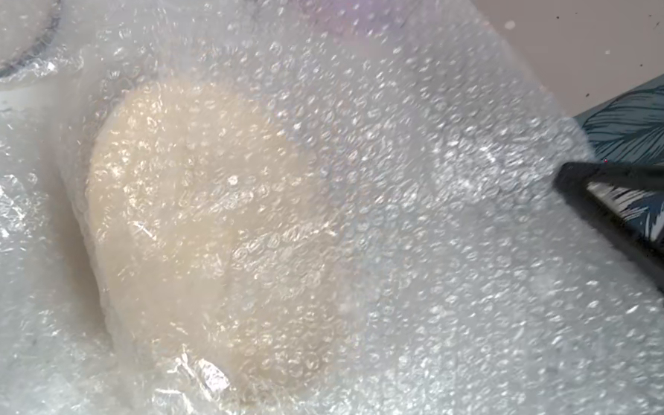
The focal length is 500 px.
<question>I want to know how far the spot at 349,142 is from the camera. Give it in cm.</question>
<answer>About 28.9 cm</answer>
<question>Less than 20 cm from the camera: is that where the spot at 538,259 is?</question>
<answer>No</answer>
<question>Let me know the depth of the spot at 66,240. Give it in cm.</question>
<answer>About 23.7 cm</answer>
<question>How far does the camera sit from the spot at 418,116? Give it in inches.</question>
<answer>About 11.9 in</answer>
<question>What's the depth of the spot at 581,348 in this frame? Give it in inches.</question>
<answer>About 12.0 in</answer>
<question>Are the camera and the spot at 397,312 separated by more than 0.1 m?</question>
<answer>Yes</answer>
